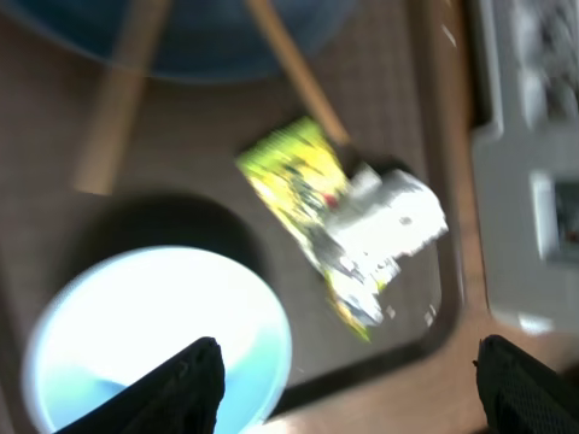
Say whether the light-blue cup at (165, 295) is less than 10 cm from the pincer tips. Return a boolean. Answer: false
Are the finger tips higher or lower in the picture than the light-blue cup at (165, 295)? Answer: lower
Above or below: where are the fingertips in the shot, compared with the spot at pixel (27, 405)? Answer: above
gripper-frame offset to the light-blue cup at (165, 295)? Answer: 10.7 cm to the left / 7.1 cm down / 11.6 cm forward
